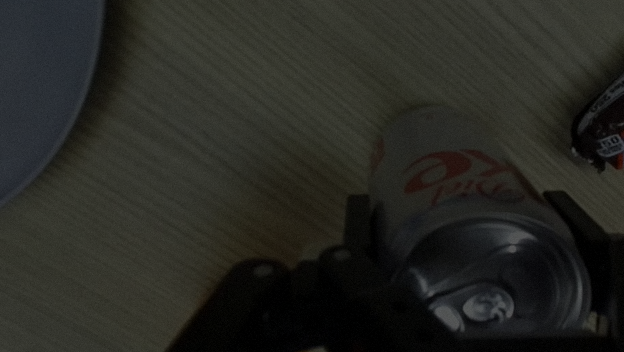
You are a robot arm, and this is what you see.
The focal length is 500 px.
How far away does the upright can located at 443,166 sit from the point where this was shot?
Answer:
14.8 centimeters
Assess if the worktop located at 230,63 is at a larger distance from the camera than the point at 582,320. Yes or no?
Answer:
Yes
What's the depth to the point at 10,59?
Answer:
22.1 centimeters
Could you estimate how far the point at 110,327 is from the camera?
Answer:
27.1 centimeters
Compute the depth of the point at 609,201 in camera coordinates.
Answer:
21.9 centimeters
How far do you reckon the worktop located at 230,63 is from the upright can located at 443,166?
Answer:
10.9 centimeters
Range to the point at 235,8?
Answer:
20.7 centimeters
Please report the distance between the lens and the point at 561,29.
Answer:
19.5 centimeters
